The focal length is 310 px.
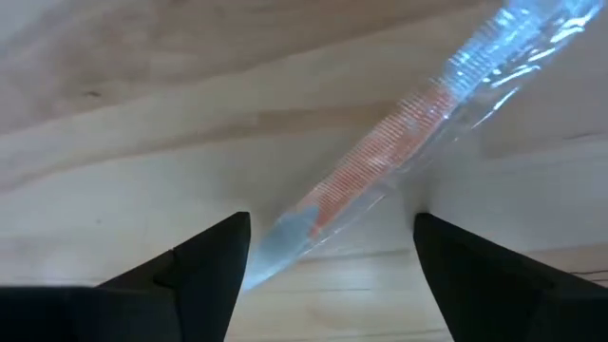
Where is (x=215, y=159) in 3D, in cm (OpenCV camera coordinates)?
(-2.7, -0.4, 9.4)

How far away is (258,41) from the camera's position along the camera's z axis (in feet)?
0.241

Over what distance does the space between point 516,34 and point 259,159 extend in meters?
0.071

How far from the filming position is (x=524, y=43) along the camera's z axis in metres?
0.068

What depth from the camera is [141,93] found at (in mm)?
84

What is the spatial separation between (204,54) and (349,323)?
125 mm

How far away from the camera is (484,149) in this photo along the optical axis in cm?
8.4

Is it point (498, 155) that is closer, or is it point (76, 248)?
point (498, 155)

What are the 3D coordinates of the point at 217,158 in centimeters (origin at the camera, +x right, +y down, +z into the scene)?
(-2.7, -0.5, 9.4)

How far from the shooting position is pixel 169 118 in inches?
3.45

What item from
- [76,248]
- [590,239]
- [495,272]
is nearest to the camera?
[495,272]

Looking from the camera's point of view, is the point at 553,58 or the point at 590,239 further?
the point at 590,239

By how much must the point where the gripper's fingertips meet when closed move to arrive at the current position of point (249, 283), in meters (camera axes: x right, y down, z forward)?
(-0.034, 0.028, 0.020)

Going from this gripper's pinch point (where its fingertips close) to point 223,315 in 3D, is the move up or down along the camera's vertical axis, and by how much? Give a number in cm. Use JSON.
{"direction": "down", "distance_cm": 2.0}

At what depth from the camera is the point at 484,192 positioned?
9.2 centimetres

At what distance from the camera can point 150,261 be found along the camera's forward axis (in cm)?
6.8

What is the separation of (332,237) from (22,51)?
0.104m

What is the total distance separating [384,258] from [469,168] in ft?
0.148

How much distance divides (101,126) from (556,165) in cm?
13.1

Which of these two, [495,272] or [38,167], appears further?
[38,167]

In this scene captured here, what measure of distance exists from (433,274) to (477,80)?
5.6 cm

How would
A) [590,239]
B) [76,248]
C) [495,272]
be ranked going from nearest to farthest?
[495,272]
[590,239]
[76,248]

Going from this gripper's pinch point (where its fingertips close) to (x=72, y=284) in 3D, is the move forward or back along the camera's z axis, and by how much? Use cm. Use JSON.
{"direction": "forward", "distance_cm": 3.4}

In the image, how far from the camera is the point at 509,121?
7.9cm

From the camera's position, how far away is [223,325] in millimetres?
83

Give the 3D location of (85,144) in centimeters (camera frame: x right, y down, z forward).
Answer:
(-6.9, -0.9, 9.6)

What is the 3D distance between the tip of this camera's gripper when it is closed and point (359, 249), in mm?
13
